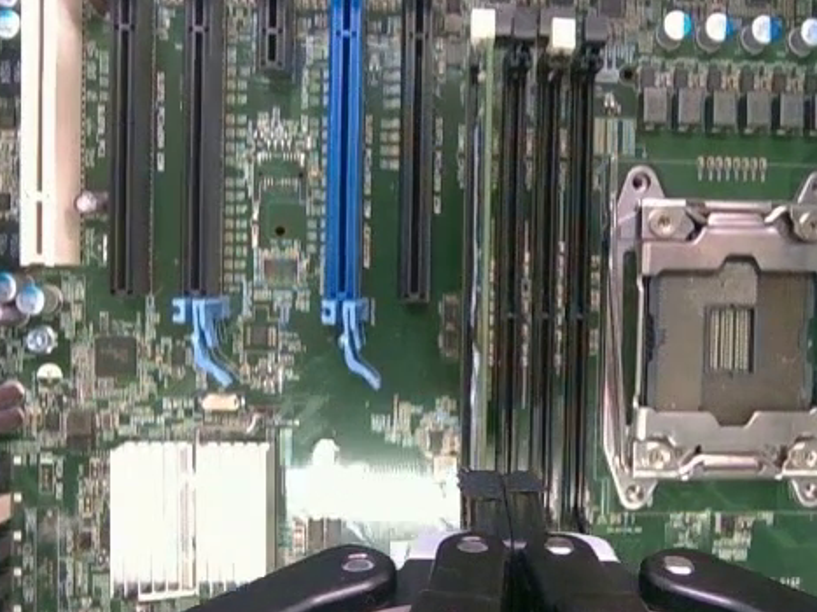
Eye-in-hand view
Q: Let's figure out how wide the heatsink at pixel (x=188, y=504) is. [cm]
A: Somewhere near 4.4cm.
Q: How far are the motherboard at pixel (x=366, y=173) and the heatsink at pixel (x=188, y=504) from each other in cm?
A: About 10.8cm, straight-line.
